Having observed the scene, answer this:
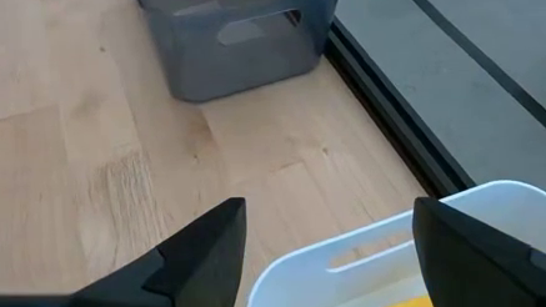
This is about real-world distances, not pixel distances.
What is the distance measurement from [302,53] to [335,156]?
83 mm

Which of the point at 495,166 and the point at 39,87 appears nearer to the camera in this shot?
the point at 39,87

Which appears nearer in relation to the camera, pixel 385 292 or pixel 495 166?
pixel 385 292

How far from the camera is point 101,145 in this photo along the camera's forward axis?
278 millimetres

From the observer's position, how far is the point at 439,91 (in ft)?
5.029

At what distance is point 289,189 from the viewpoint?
0.260m

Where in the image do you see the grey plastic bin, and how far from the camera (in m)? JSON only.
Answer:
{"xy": [231, 25], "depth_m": 0.256}

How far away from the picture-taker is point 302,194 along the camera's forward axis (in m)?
0.258

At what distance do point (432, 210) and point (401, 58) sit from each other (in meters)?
1.684

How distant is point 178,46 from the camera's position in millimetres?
253

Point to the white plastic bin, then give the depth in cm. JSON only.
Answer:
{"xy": [514, 219], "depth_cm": 17.3}

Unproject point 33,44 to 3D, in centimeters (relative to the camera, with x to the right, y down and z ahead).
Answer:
(-19.6, -9.0, 33.6)

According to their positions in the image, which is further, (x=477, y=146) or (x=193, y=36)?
(x=477, y=146)

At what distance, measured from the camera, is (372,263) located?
0.183 meters

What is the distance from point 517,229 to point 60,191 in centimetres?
25.4

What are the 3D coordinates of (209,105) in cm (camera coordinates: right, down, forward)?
(-4.7, -3.6, 30.1)

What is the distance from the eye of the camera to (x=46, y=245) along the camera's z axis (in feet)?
0.773

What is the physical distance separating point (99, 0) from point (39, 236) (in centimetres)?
23.4

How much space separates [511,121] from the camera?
4.731 feet
